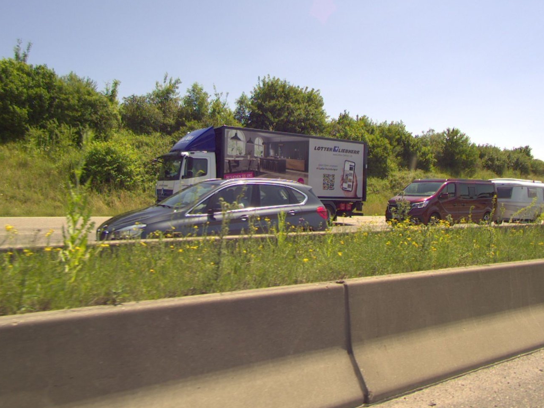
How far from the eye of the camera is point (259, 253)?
4164 mm

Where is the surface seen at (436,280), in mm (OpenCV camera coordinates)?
(1459, 654, 3824)

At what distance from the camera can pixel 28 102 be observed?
85.4ft

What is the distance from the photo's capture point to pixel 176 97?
34388 millimetres

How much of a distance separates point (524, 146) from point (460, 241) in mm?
81612

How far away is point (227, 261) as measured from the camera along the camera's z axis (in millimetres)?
3493

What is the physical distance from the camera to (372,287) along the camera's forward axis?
11.1 feet

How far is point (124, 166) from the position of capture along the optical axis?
982 inches

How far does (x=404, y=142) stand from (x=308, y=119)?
13.8 meters

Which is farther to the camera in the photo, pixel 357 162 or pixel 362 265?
pixel 357 162

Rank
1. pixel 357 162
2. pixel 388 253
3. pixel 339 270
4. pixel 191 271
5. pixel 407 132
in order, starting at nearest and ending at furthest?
pixel 191 271 → pixel 339 270 → pixel 388 253 → pixel 357 162 → pixel 407 132

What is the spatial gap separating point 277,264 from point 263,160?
12.6 metres

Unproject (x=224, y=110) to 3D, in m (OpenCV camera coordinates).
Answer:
(-3.91, -7.39, 33.66)

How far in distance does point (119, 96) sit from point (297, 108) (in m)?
14.9

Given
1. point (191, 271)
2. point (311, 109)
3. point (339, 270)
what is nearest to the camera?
point (191, 271)

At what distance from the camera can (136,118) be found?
32.9 m

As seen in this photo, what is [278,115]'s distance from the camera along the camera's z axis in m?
35.4

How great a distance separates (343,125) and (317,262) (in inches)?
1592

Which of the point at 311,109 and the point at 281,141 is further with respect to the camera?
the point at 311,109

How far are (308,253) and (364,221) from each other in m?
0.98

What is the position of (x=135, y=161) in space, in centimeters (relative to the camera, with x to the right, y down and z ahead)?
(-885, -266, 2631)

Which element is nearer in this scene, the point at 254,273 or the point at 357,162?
the point at 254,273

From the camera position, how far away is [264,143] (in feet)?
52.5
